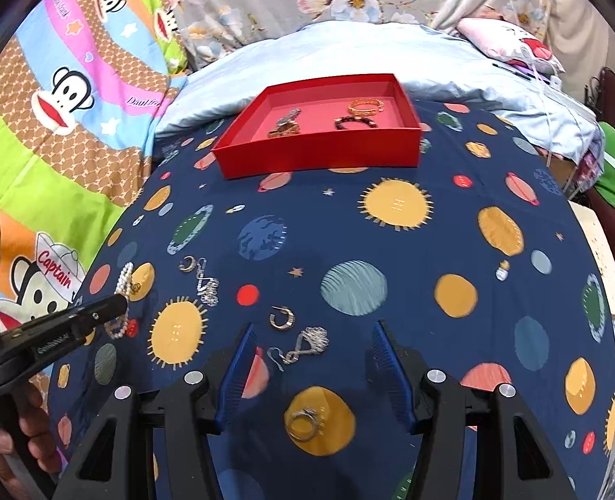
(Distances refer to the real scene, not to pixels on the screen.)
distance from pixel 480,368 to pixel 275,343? 15.0 cm.
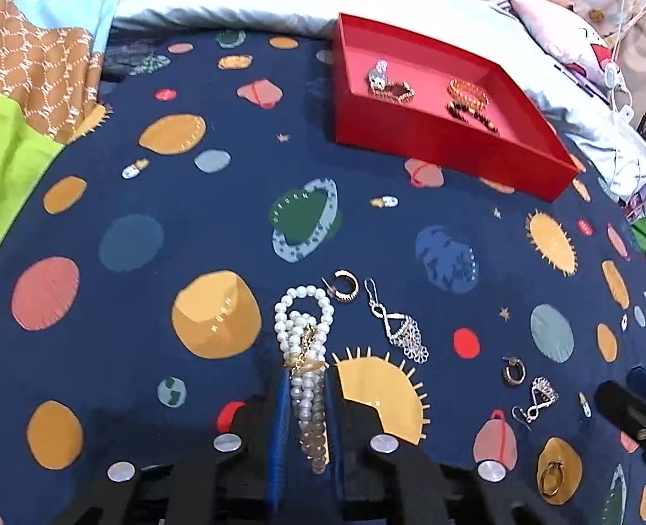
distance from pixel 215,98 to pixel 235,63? 8.1 cm.
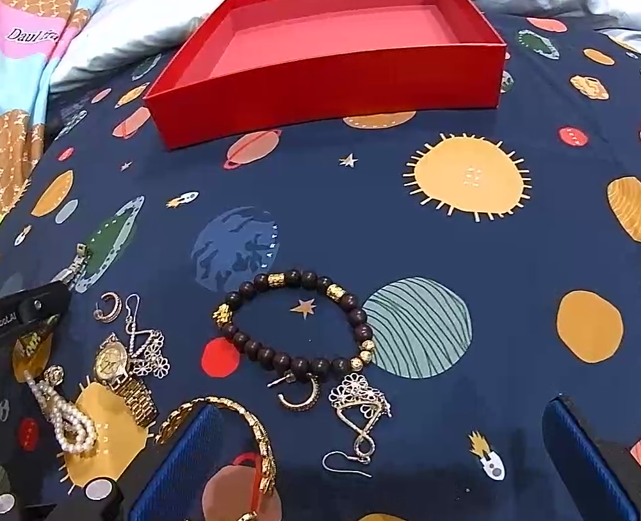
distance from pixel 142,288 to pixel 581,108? 31.7 cm.
